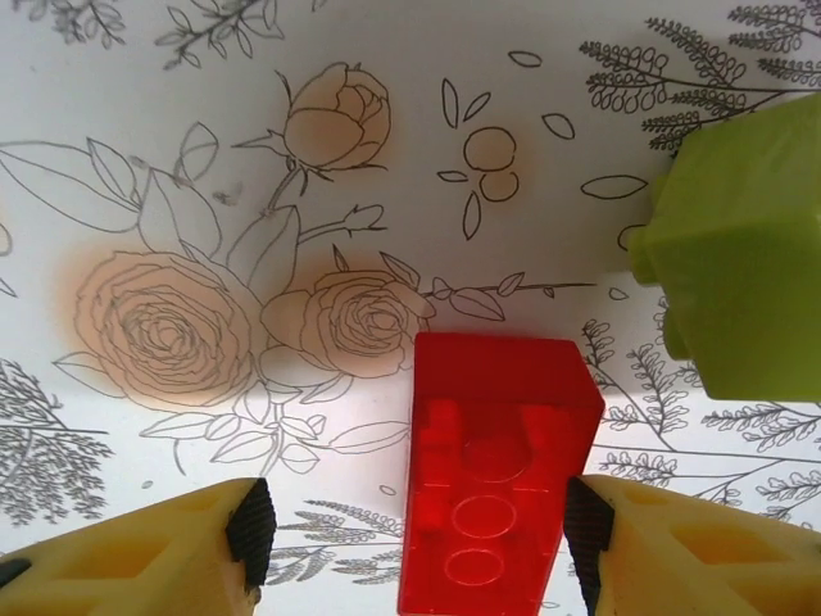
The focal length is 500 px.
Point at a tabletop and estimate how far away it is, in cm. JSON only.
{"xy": [154, 116], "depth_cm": 8.3}
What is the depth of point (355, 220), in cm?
9.2
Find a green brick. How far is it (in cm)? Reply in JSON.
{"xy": [744, 257], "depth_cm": 6.0}
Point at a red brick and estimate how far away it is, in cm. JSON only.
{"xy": [494, 469], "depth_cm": 9.0}
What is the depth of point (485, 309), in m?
0.100
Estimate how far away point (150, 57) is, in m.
0.079
